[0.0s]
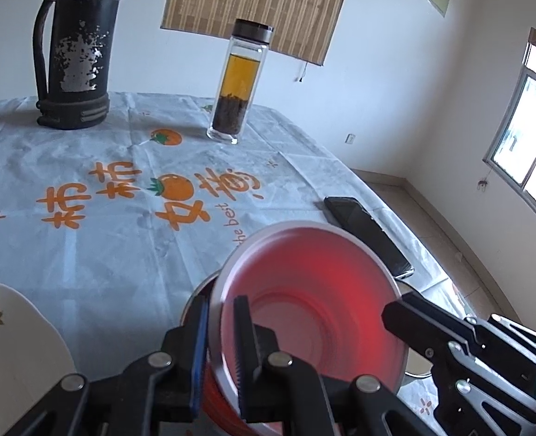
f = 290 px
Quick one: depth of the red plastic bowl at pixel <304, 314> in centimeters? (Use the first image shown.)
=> 17.6 centimeters
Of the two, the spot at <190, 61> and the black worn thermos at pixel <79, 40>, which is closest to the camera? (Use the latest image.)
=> the black worn thermos at pixel <79, 40>
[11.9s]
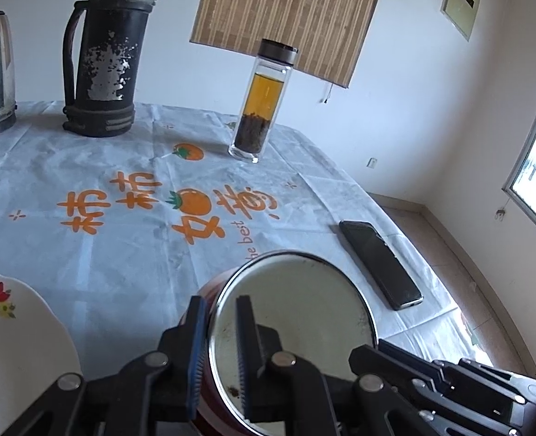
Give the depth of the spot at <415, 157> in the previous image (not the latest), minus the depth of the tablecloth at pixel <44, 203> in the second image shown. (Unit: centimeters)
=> 282.2 centimeters
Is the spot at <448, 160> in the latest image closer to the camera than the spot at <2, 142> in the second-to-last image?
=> nope
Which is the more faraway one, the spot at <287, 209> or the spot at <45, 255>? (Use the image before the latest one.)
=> the spot at <287, 209>
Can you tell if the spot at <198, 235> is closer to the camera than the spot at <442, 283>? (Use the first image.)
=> yep
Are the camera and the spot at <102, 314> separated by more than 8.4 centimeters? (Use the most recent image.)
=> yep
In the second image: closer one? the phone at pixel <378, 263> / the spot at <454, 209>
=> the phone at pixel <378, 263>
